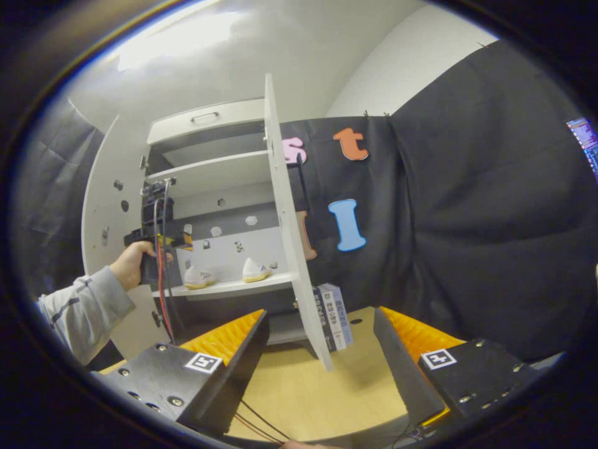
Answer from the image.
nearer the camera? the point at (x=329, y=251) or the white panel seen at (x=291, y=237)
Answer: The white panel seen at (x=291, y=237)
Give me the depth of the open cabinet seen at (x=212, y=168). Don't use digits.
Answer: Sixty-six centimetres
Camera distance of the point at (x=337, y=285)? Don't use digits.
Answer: Ninety-eight centimetres
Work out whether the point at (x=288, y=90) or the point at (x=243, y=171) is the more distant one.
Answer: The point at (x=288, y=90)
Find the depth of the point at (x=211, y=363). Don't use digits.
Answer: Six centimetres
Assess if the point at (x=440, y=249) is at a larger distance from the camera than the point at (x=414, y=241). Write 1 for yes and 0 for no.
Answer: 0
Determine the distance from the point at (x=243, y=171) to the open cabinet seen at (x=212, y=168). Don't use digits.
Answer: Thirteen centimetres
